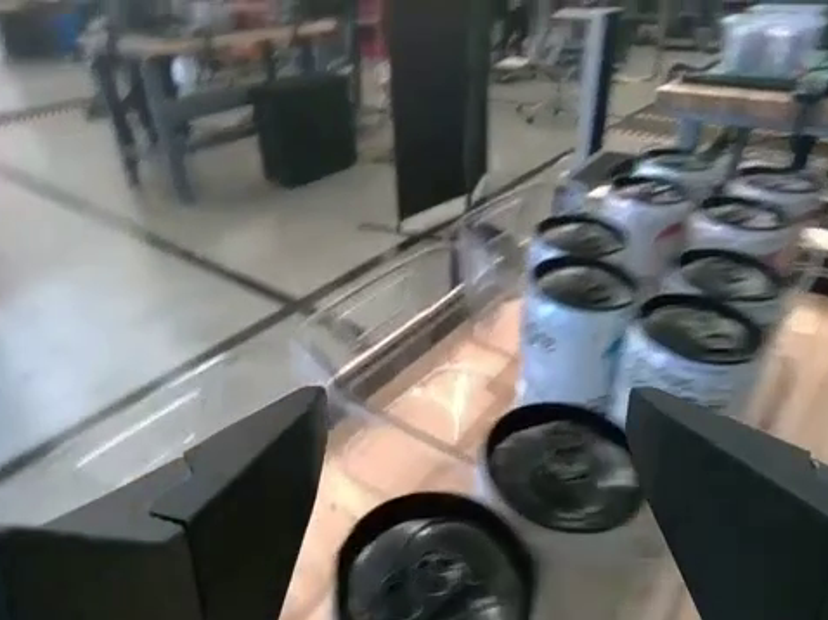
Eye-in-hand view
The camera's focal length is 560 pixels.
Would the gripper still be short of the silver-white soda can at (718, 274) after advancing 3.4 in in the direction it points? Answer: Yes
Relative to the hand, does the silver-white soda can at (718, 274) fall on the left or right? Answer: right
